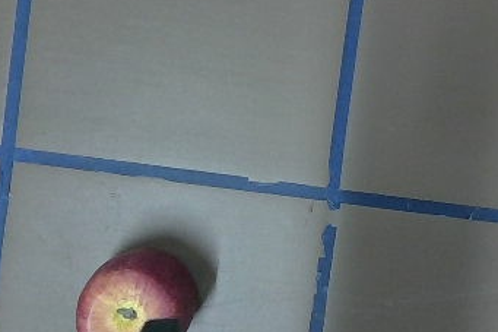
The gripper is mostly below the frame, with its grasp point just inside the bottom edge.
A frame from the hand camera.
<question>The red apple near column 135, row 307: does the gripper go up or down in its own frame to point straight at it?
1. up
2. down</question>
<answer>2</answer>
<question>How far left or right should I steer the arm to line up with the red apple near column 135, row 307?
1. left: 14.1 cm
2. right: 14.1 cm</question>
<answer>1</answer>
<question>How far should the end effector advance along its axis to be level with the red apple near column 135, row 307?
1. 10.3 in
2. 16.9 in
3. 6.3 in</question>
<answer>1</answer>
